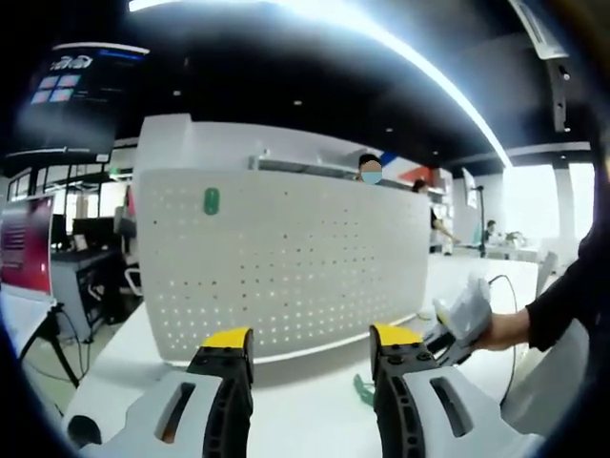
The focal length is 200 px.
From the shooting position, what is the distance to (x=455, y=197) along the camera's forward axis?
4.307m

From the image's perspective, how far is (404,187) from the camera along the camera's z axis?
3.367 m

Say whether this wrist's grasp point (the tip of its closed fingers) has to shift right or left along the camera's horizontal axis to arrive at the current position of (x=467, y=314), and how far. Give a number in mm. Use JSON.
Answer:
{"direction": "right", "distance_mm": 187}

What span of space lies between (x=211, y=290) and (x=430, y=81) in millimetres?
3042

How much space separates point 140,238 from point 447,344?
0.510 metres

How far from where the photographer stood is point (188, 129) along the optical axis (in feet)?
7.333

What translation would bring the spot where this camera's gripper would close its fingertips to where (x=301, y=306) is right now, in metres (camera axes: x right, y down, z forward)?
(-0.012, 0.093, 0.255)

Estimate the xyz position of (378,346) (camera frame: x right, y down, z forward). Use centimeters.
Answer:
(3.4, 5.5, 8.3)

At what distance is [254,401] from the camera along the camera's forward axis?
0.234 m

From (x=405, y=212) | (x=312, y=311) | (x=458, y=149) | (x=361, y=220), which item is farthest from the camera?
(x=458, y=149)

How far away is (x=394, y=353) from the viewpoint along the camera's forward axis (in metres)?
0.074

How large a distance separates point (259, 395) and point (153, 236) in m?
0.318

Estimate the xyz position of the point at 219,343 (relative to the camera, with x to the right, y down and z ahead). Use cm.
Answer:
(-4.6, 5.7, 8.7)

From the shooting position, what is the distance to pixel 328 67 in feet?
5.662

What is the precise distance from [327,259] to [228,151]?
2713 millimetres

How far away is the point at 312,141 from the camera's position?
9.768 ft

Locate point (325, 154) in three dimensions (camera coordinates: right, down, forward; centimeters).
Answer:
(26.4, -126.4, 306.2)

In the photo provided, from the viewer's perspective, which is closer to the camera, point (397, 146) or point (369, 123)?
point (369, 123)

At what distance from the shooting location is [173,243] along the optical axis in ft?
0.924

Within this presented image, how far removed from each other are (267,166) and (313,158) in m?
0.906

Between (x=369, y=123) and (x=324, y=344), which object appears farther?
(x=369, y=123)

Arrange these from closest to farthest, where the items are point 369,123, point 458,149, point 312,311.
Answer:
1. point 312,311
2. point 369,123
3. point 458,149

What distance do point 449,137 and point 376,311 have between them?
4023mm

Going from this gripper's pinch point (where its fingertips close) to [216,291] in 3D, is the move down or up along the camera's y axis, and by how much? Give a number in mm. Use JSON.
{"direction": "down", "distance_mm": 49}

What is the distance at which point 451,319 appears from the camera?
0.593ft

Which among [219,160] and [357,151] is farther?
[357,151]

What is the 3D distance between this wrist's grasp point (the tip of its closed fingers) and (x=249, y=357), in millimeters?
48
